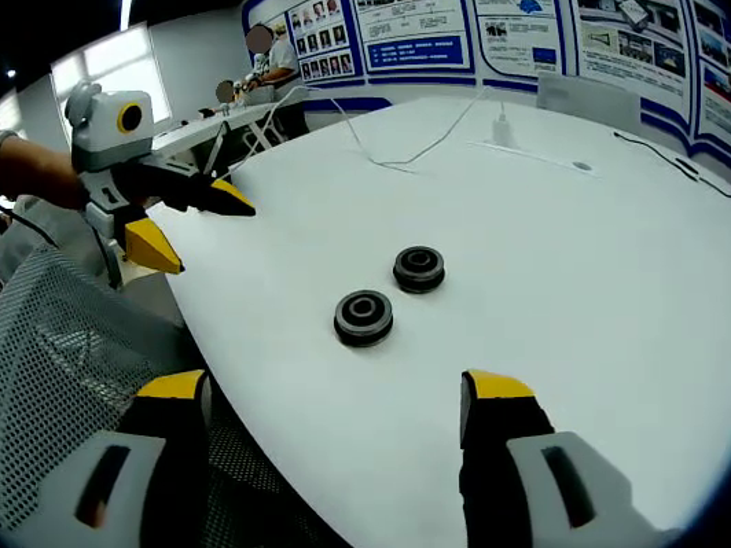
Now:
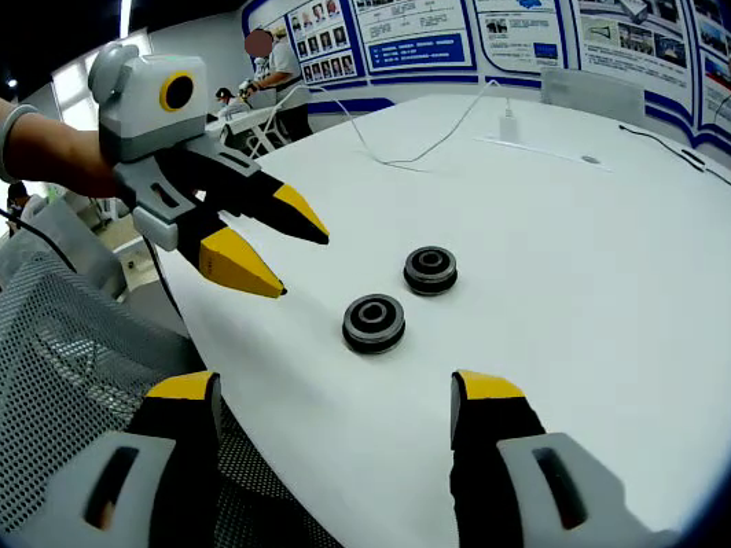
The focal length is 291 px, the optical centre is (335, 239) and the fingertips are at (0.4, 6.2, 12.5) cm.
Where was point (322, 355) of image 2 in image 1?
[314, 347]
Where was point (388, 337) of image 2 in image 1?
[376, 330]
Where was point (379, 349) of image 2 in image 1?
[369, 342]
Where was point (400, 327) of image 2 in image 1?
[389, 321]
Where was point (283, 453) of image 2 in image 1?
[281, 446]
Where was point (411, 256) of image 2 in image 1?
[400, 255]
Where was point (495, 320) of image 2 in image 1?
[481, 318]
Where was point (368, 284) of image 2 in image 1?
[359, 281]
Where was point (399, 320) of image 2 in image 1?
[387, 315]
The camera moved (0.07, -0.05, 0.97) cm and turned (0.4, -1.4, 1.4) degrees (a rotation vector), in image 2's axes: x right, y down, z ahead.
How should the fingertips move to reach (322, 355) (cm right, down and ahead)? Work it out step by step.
Match in image 1: (314, 347)
Lens distortion: small
Corrected for the turn = (314, 347) rotated by (-0.4, 1.4, -1.4) degrees = (324, 350)
Parallax in y = 350 - 355 = -5 px, too small to triangulate
Depth: about 19.9 cm
Right of the camera: about -0.9 cm
Down from the camera: about 8.3 cm
From the fingertips = (right, down, depth) - fingertips = (-0.9, 8.3, 19.9) - (0.4, 6.2, 12.5) = (-1.3, 2.1, 7.4) cm
Would the fingertips close on that exact spot? no
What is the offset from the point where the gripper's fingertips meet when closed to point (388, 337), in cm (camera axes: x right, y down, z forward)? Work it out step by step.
Match in image 1: (376, 330)
Lens distortion: small
Corrected for the turn = (376, 330) rotated by (-0.4, 1.4, -1.4) degrees = (386, 331)
Parallax in y = 331 - 337 = -6 px, too small to triangulate
Depth: about 18.0 cm
Right of the camera: about 3.4 cm
Down from the camera: about 6.3 cm
From the fingertips = (right, down, depth) - fingertips = (3.4, 6.3, 18.0) - (0.4, 6.2, 12.5) = (3.0, 0.1, 5.5) cm
Would the fingertips close on that exact spot? no
